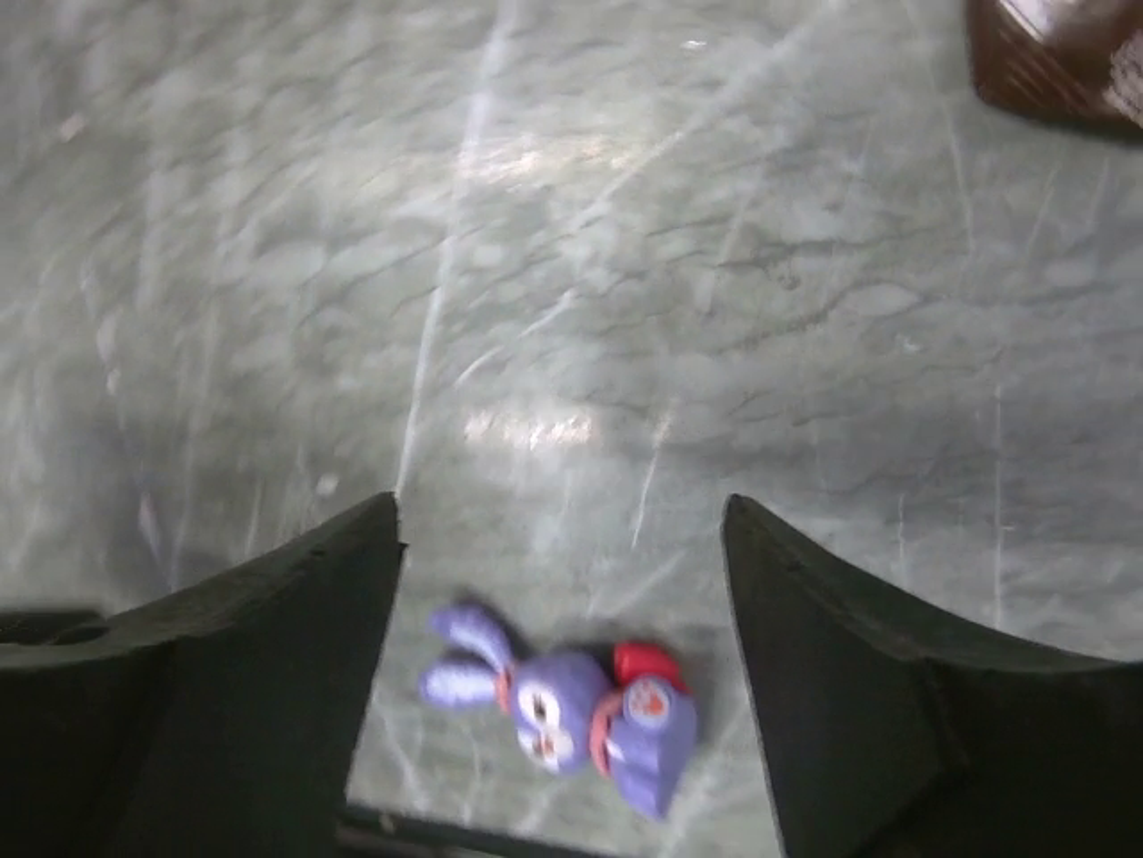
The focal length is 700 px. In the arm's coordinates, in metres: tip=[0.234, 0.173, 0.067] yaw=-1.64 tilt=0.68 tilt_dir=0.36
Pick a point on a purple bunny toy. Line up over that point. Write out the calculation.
Purple bunny toy: pixel (629, 723)
Where the gripper would land: (629, 442)
Error right in the image ≈ 0.009 m
Error up in the image ≈ -0.071 m
Image right, in the arm's axes = (cos(yaw), sin(yaw)) = (cos(-1.64), sin(-1.64)) = (-0.069, -0.998)
Image up, in the arm's axes = (-sin(yaw), cos(yaw)) = (0.998, -0.069)
Move = error right · image right + error up · image up = 0.009 · (-0.069, -0.998) + (-0.071) · (0.998, -0.069) = (-0.071, -0.004) m
Target = tip + move = (0.234, 0.173) + (-0.071, -0.004) = (0.163, 0.169) m
Distance to move = √((-0.071)² + (-0.004)²) = 0.071 m
Lined up before the move (within 0.02 m)? 0.071 ≥ 0.02, so no
